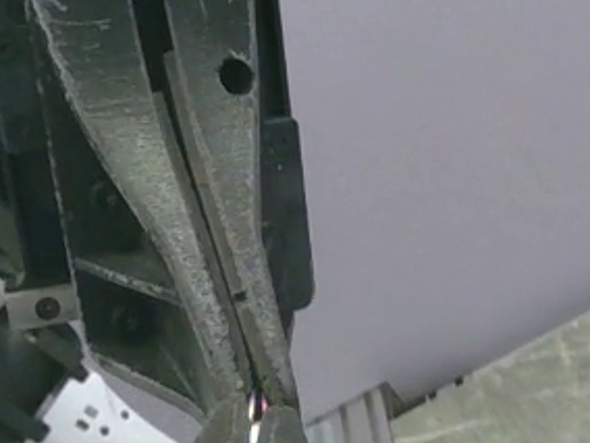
Relative to the camera, the point at column 420, row 28 sits at a depth of 733 mm.
Relative to the camera, the point at column 212, row 367 sits at a depth of 161 mm.
Relative to the camera, the point at column 258, row 252 sits at a depth of 172 mm.
Relative to the camera, the point at column 92, row 229 sits at a depth of 211 mm.
